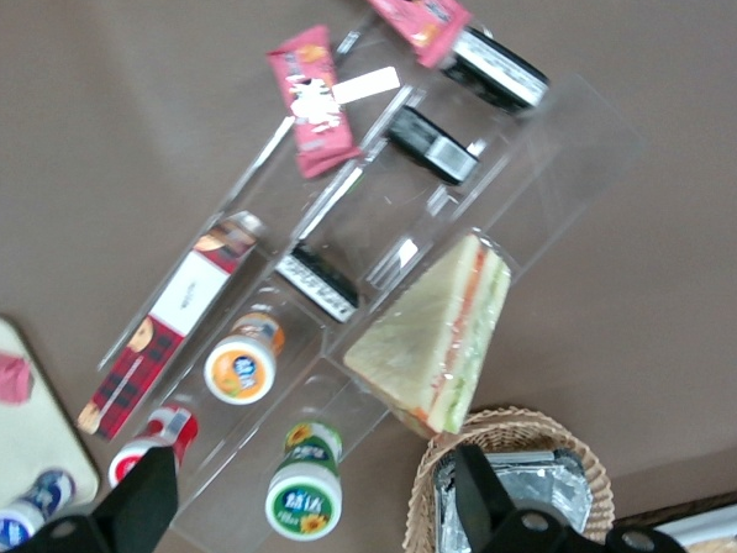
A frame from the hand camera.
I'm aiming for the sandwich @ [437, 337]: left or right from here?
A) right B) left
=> A) right
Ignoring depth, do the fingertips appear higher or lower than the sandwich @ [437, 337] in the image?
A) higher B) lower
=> B) lower
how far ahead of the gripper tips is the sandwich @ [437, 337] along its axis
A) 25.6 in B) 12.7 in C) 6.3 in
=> C) 6.3 in
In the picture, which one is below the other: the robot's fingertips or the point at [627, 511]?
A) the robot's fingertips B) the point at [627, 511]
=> B) the point at [627, 511]
